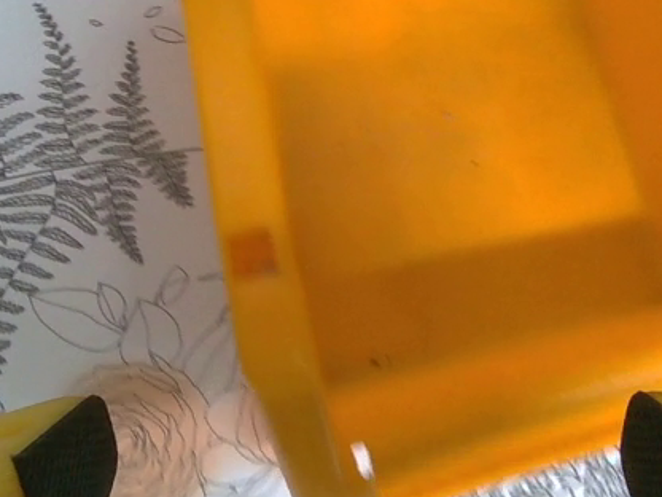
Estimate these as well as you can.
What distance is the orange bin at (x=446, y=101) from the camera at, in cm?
17.1 centimeters.
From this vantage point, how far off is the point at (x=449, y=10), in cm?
17.4 centimeters.
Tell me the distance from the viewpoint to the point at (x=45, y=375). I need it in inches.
6.3 inches.
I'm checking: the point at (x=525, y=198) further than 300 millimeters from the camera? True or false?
False.
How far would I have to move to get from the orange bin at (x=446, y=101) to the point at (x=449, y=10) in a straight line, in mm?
28 millimeters.
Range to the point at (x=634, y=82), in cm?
17.0 centimeters.
